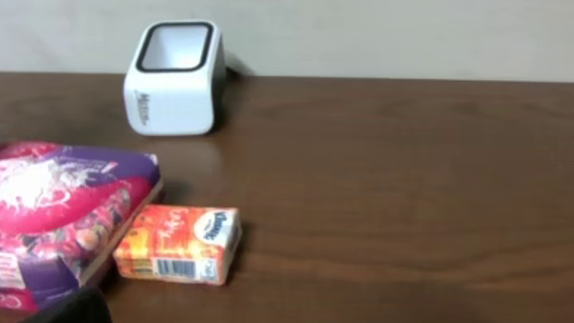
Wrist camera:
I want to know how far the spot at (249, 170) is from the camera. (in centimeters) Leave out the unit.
43.9
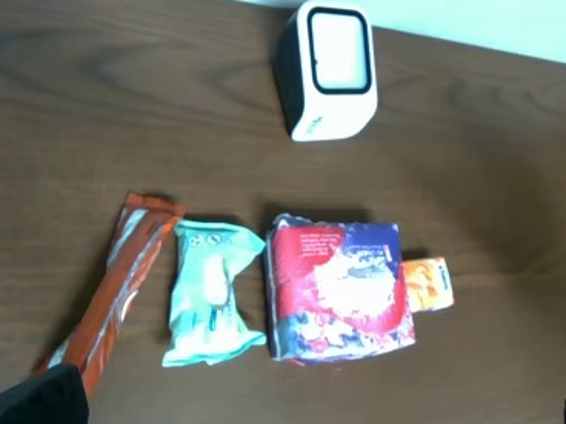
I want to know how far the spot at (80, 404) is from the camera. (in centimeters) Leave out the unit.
9.8
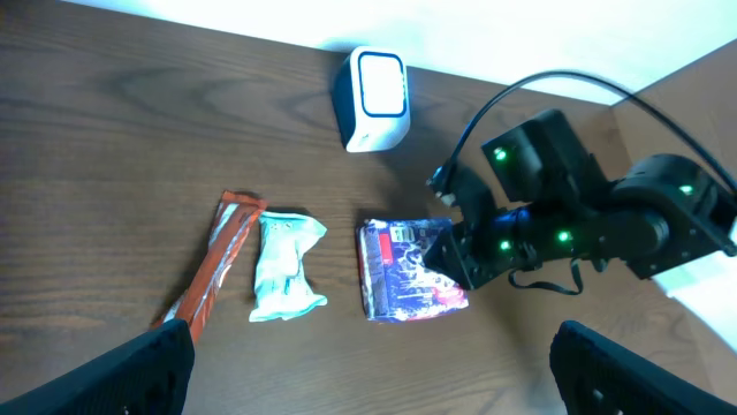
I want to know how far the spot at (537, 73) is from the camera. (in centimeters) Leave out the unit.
74.3
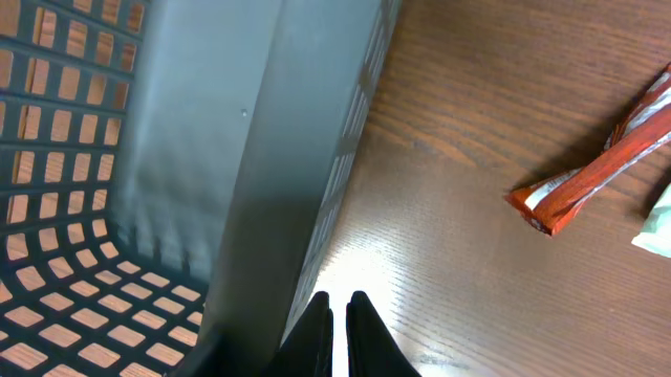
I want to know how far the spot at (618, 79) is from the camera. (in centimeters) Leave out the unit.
27.7
